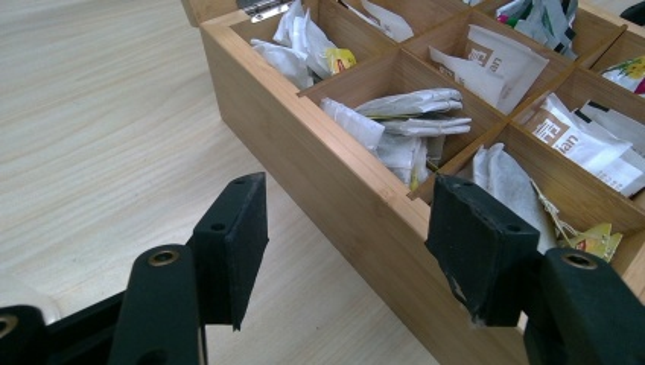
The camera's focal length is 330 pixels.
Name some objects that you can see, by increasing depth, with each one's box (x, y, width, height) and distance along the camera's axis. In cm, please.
1. wooden compartment box: [184, 0, 461, 363]; 13.7 cm
2. yellow packet: [569, 224, 53, 38]; 14.0 cm
3. clear plastic packet: [321, 97, 64, 58]; 14.6 cm
4. clear plastic packet: [472, 143, 83, 109]; 14.6 cm
5. clear plastic packet: [356, 88, 106, 31]; 15.0 cm
6. clear plastic packet: [382, 119, 88, 18]; 15.1 cm
7. clear plastic packet: [377, 134, 44, 52]; 15.9 cm
8. clear plastic packet: [409, 138, 22, 52]; 16.0 cm
9. clear plastic packet: [251, 40, 62, 50]; 17.0 cm
10. clear plastic packet: [526, 94, 105, 81]; 17.3 cm
11. white paper packet: [581, 100, 64, 58]; 17.6 cm
12. clear plastic packet: [272, 0, 32, 47]; 18.3 cm
13. yellow packet: [326, 49, 30, 26]; 18.9 cm
14. clear plastic packet: [429, 47, 76, 59]; 19.1 cm
15. clear plastic packet: [465, 24, 84, 90]; 19.7 cm
16. white paper packet: [361, 0, 53, 43]; 22.3 cm

